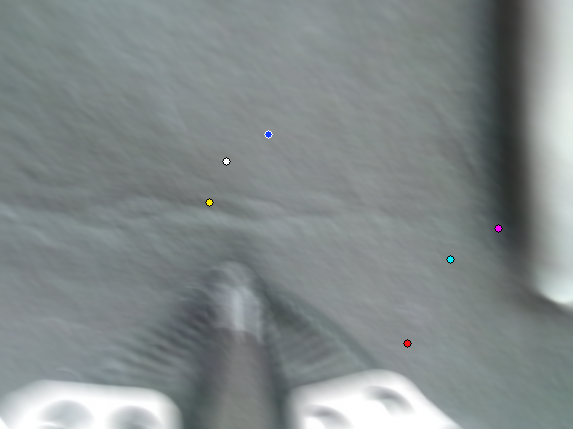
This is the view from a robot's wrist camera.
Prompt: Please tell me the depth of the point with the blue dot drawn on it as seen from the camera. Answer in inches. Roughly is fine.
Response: 6

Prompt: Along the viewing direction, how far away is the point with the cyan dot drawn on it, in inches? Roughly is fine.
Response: 6

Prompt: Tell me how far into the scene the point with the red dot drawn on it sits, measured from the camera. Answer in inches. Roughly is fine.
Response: 7

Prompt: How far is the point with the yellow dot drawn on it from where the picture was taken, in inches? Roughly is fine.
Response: 6

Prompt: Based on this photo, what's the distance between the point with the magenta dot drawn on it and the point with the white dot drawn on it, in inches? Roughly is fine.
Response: 4

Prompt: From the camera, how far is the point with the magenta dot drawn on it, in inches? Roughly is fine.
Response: 6

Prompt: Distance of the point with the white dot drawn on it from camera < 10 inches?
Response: Yep

